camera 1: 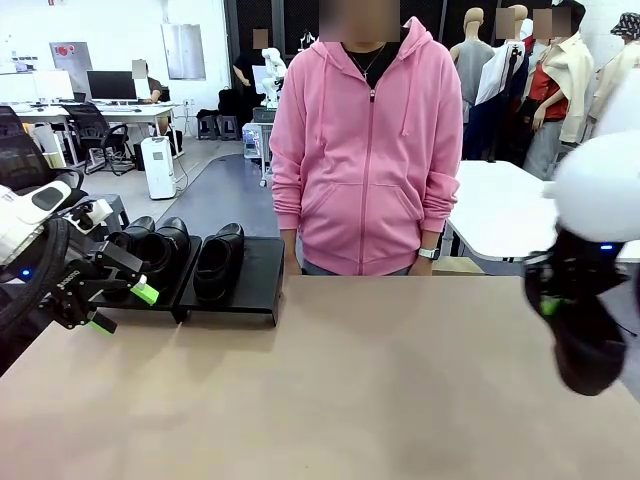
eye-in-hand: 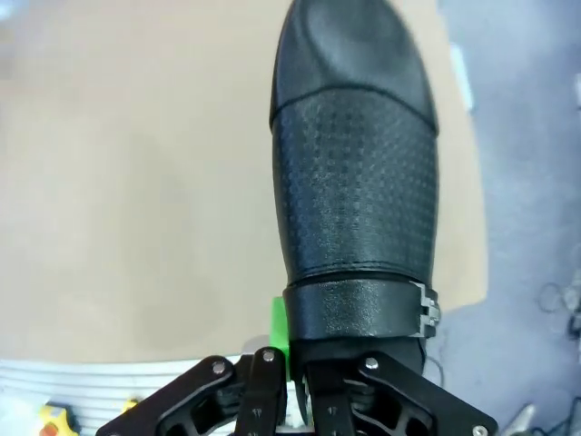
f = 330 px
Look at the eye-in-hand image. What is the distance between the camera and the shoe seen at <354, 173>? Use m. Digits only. 0.117
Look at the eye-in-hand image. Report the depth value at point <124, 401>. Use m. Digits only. 0.551
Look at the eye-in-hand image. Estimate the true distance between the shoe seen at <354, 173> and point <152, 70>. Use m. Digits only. 0.343
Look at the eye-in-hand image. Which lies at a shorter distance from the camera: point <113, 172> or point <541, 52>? point <113, 172>
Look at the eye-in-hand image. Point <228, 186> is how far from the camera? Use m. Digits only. 0.369
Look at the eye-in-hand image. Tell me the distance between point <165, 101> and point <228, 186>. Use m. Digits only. 0.129
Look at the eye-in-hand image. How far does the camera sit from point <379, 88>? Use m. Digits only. 0.120
